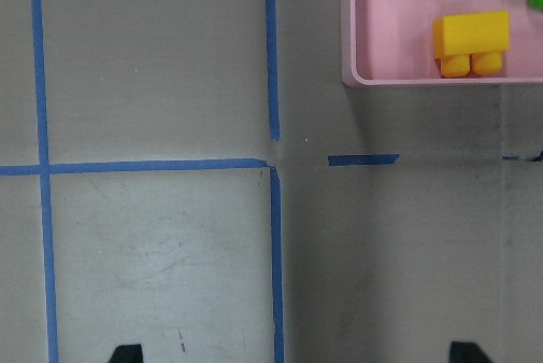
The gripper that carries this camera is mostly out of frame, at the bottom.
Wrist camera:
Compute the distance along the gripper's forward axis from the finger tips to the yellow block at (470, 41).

33.5 centimeters forward.

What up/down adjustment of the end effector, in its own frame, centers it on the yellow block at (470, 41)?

The gripper should go 14.3 centimeters up.

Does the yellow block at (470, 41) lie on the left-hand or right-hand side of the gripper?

Right, I think.

